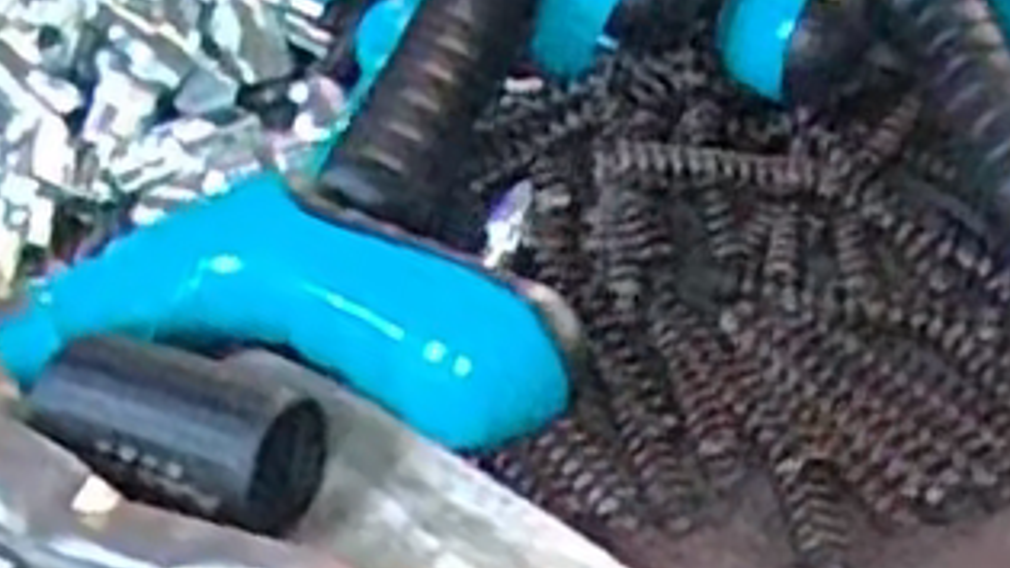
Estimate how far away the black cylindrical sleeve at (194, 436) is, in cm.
41.4
